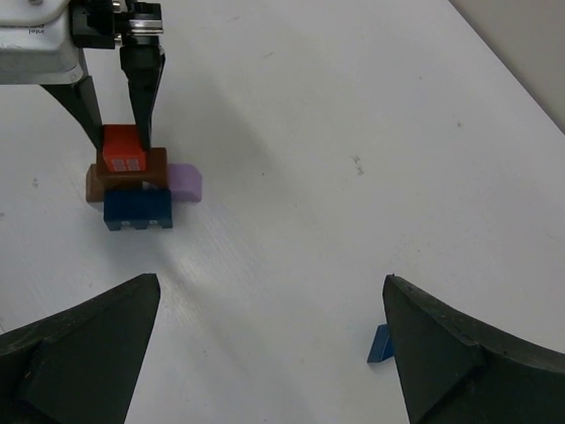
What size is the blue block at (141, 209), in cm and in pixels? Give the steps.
Real size ≈ 5.8 cm
Endpoints: (104, 210), (170, 209)
Size in pixels = sqrt((170 - 104)^2 + (210 - 209)^2) = 66 px
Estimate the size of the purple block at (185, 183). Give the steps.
Real size ≈ 3.7 cm
Endpoints: (185, 164), (185, 201)
Size in pixels = 201 - 164 = 37 px
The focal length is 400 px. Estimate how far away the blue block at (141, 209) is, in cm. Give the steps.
Distance = focal length * real size / size in pixels = 400 * 5.8 / 66 = 35.2 cm
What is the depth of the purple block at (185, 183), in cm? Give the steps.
Distance = focal length * real size / size in pixels = 400 * 3.7 / 37 = 40.0 cm
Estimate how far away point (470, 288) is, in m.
0.448
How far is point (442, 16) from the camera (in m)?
0.575
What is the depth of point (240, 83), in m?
0.461
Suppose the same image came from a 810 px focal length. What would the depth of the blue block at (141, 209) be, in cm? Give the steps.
Distance = focal length * real size / size in pixels = 810 * 5.8 / 66 = 71.2 cm
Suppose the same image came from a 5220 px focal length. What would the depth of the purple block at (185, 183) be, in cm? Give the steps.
Distance = focal length * real size / size in pixels = 5220 * 3.7 / 37 = 522.0 cm
